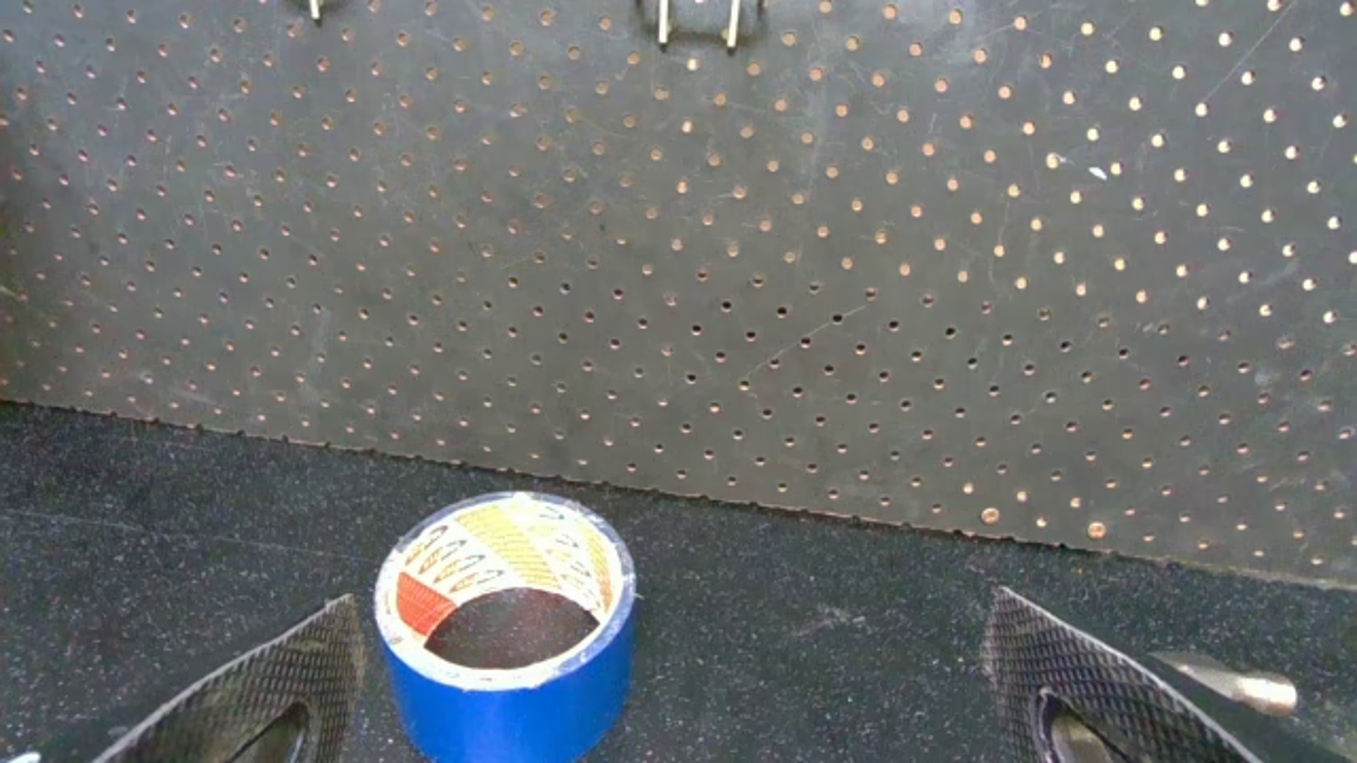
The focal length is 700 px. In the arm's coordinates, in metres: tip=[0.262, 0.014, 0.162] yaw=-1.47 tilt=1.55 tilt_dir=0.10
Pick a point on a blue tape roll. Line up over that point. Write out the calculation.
Blue tape roll: at (509, 628)
Going straight down, the gripper lands: below the image
Offset right in the image ≈ -0.060 m
Offset up in the image ≈ 0.129 m
Image right, in the arm's axes = (cos(yaw), sin(yaw)) = (cos(-1.47), sin(-1.47)) = (0.101, -0.995)
Image up, in the arm's axes = (-sin(yaw), cos(yaw)) = (0.995, 0.101)
Move = offset right × image right + offset up × image up = -0.060 × (0.101, -0.995) + 0.129 × (0.995, 0.101) = (0.122, 0.073) m
New position = tip + move = (0.262, 0.014) + (0.122, 0.073) = (0.384, 0.087) m
Length of the move = √(0.122² + 0.073²) = 0.142 m
Lined up before moving (within 0.02 m)? 0.142 ≥ 0.02, so no
